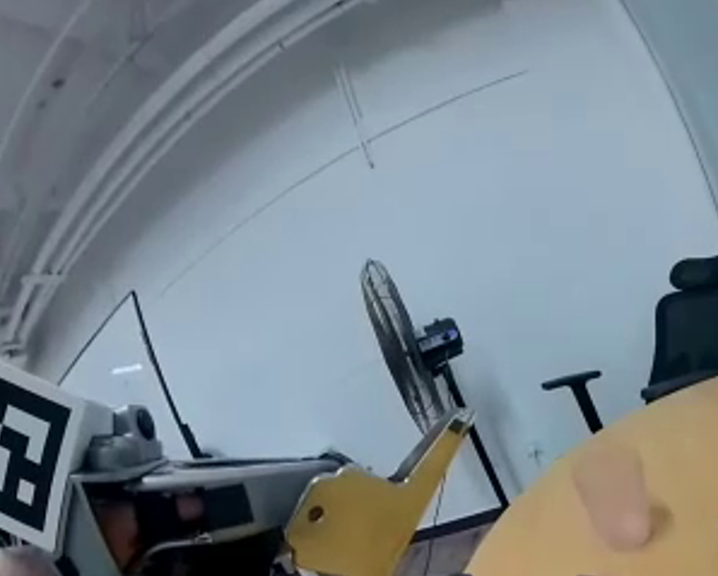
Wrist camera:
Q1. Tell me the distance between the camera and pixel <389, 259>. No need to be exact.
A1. The estimated depth of pixel <389, 259> from the camera is 187 centimeters.

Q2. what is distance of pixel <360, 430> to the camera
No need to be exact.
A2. The distance between the lens and pixel <360, 430> is 192 centimeters.

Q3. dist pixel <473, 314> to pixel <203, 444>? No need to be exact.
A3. The direct distance between pixel <473, 314> and pixel <203, 444> works out to 206 centimeters.

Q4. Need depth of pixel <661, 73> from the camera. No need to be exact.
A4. The image puts pixel <661, 73> at a depth of 113 centimeters.

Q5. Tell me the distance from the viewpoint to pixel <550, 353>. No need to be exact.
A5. The camera sees pixel <550, 353> at a depth of 146 centimeters.

